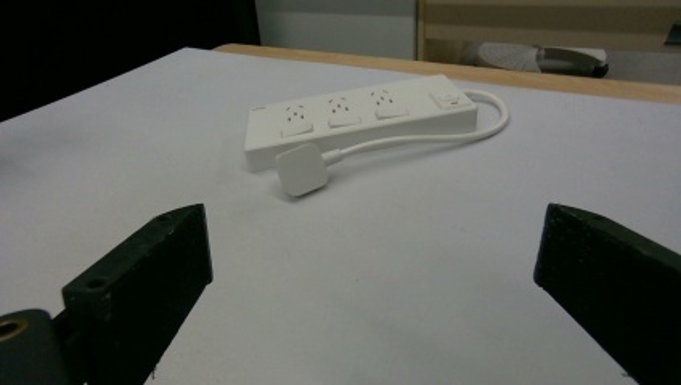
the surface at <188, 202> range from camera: 29.5 centimetres
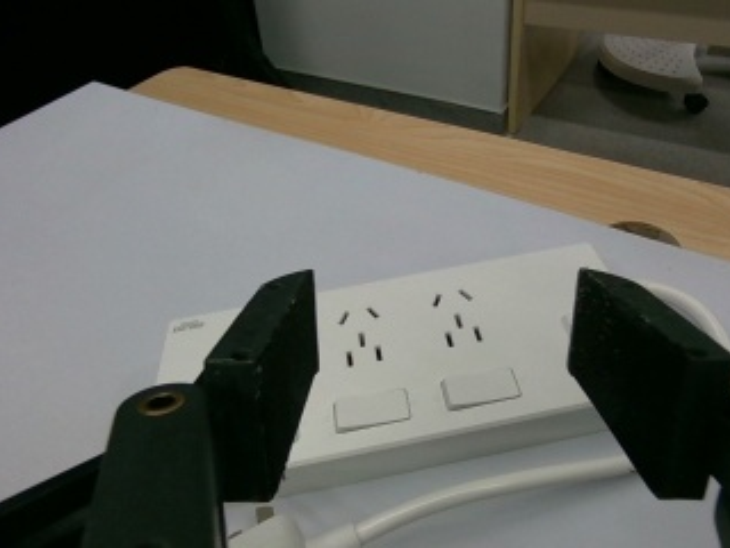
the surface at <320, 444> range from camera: 19.0 centimetres
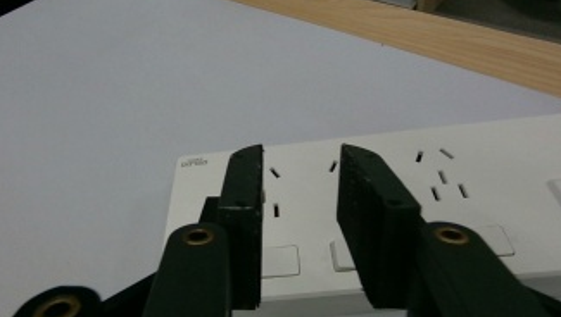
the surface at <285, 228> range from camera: 17.4 centimetres
